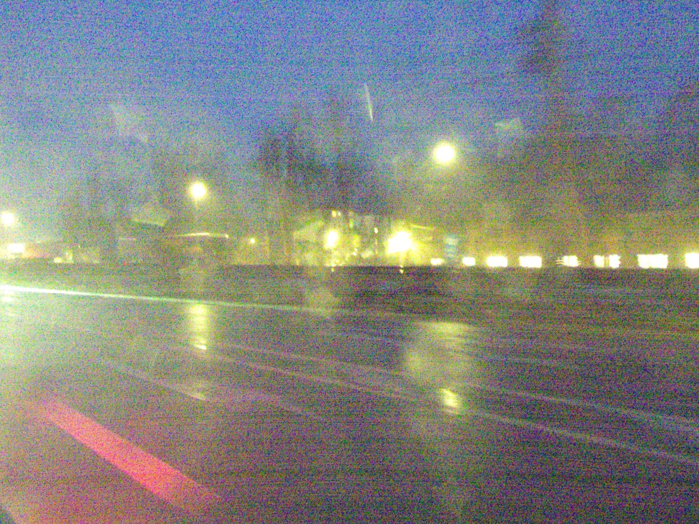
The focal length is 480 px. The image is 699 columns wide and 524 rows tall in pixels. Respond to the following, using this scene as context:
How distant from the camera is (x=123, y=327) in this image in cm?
1101

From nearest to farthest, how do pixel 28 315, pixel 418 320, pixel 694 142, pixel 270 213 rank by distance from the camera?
1. pixel 418 320
2. pixel 28 315
3. pixel 694 142
4. pixel 270 213

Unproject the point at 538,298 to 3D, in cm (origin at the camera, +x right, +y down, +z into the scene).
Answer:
(456, 85, 1156)

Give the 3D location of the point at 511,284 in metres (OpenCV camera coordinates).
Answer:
(4.92, 0.65, 14.56)

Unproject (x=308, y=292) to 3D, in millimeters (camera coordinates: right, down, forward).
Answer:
(-1339, 960, 15712)

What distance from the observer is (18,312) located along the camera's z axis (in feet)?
48.1

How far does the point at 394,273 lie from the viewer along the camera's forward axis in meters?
19.8

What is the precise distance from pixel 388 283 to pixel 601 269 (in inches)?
335

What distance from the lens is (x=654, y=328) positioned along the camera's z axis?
909 cm

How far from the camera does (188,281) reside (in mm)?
22969

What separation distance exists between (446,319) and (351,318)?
245cm

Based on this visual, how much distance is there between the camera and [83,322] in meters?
12.1

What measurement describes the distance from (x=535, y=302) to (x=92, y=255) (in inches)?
2854

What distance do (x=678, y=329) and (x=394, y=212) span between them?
53.3 meters

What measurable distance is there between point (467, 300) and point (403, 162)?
145 ft

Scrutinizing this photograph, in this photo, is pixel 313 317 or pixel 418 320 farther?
pixel 313 317

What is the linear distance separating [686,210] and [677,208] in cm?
88

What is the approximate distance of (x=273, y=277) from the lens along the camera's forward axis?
21.7m

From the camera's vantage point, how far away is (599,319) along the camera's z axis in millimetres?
9855

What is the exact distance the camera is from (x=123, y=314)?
43.9 feet

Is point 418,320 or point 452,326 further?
point 418,320

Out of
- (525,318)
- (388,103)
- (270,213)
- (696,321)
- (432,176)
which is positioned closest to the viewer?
(388,103)

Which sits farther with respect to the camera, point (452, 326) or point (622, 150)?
point (622, 150)
